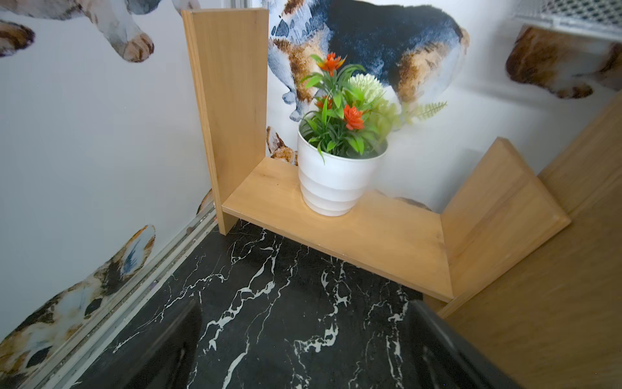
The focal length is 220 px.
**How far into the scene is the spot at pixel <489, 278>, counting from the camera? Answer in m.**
approximately 0.238m

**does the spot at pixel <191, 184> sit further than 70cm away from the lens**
nope

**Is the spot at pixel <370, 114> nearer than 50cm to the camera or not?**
yep

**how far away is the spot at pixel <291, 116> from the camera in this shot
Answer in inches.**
approximately 18.6in

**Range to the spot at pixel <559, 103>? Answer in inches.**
approximately 12.1in

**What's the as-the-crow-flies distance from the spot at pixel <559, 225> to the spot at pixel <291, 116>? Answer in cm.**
approximately 41.9cm

